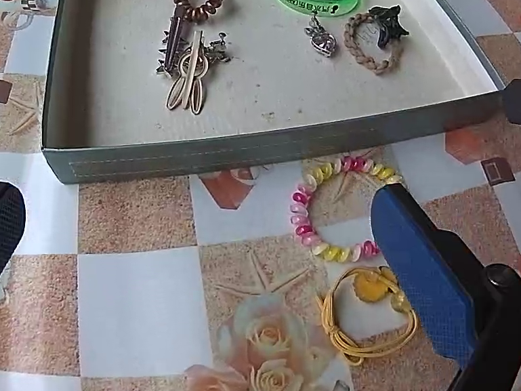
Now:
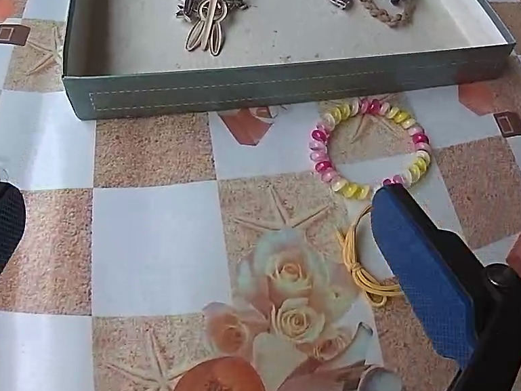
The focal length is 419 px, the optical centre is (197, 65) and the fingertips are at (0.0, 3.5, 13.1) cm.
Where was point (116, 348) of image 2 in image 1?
out of view
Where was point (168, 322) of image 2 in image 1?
[152, 382]
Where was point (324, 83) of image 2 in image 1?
[307, 143]
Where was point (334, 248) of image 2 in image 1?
[313, 311]
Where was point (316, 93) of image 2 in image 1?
[298, 153]
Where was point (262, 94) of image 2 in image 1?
[244, 155]
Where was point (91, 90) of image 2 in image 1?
[71, 160]
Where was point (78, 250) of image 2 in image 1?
[66, 315]
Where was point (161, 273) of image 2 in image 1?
[145, 336]
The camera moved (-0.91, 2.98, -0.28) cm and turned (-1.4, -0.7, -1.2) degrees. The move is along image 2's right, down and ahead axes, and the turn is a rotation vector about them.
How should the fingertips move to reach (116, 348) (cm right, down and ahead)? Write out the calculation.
In image 1: out of view, so can't triangulate
Depth ≈ 14.8 cm
Right of the camera ≈ -3.5 cm
Down from the camera ≈ 12.2 cm
Offset = (right, down, depth) - fingertips = (-3.5, 12.2, 14.8) - (0.0, 3.5, 13.1) = (-3.5, 8.7, 1.7) cm
Would the fingertips close on that exact spot? no
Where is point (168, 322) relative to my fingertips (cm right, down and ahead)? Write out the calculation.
In image 1: (152, 382)
Lens distortion: too large to triangulate
Depth ≈ 15.8 cm
Right of the camera ≈ -1.3 cm
Down from the camera ≈ 11.2 cm
Offset = (right, down, depth) - fingertips = (-1.3, 11.2, 15.8) - (0.0, 3.5, 13.1) = (-1.3, 7.7, 2.7) cm
Would the fingertips close on that exact spot? no
